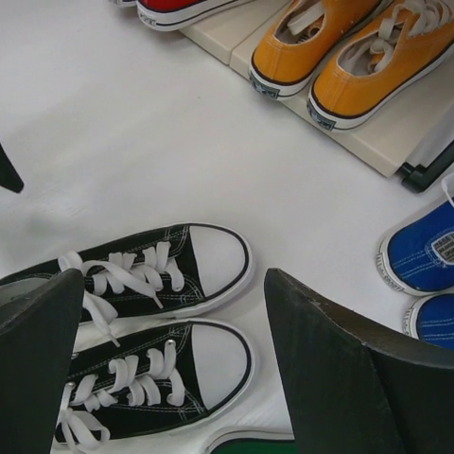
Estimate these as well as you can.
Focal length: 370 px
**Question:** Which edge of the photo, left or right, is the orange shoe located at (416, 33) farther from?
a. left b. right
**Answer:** a.

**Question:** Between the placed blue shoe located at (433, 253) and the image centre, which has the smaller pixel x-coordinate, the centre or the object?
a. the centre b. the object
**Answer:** a.

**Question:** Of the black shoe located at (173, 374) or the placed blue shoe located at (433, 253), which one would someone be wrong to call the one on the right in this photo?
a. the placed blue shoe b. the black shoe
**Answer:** b.

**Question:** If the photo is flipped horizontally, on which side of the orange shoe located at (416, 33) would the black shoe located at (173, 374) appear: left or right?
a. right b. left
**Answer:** a.

